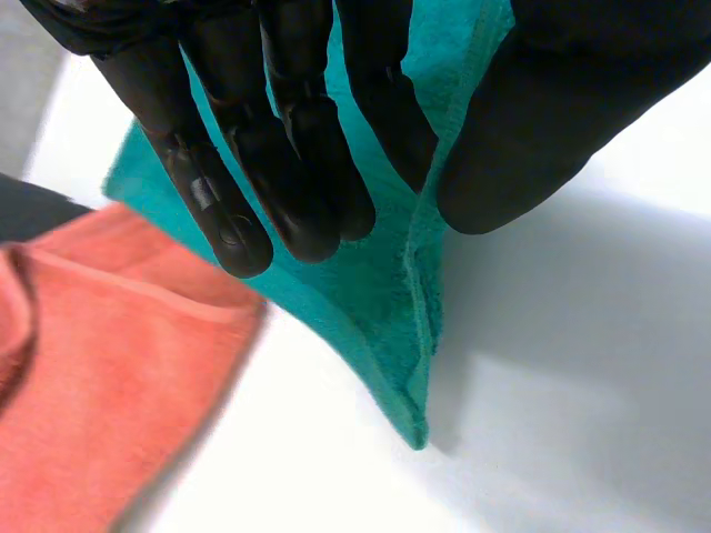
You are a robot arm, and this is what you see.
The point at (526, 490) has a depth from the camera of 6.7 in.
The point at (660, 271) has a depth from the camera of 6.7 in.
The point at (646, 406) has a depth from the camera of 6.4 in.
The point at (611, 408) has a depth from the camera of 6.5 in.
The point at (16, 350) has a depth from the camera of 10.5 in.
